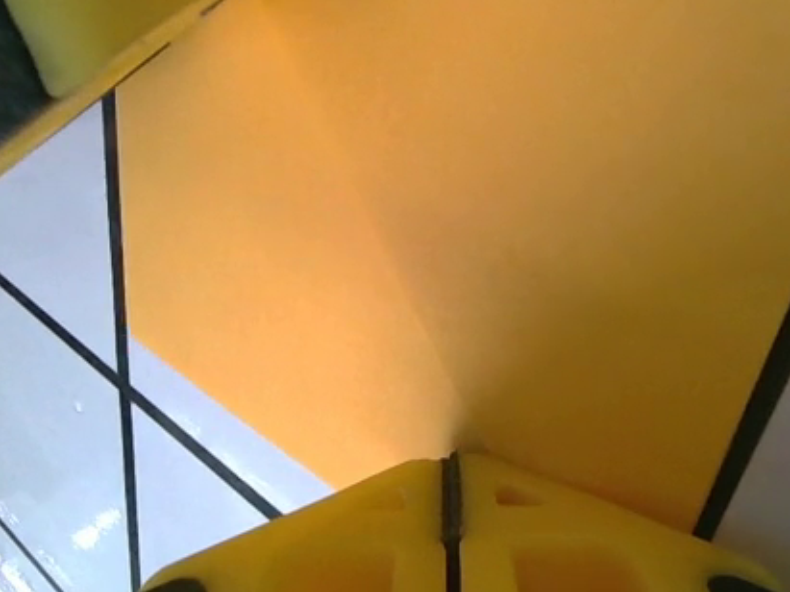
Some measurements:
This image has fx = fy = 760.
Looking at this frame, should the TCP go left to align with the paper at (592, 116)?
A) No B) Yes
A
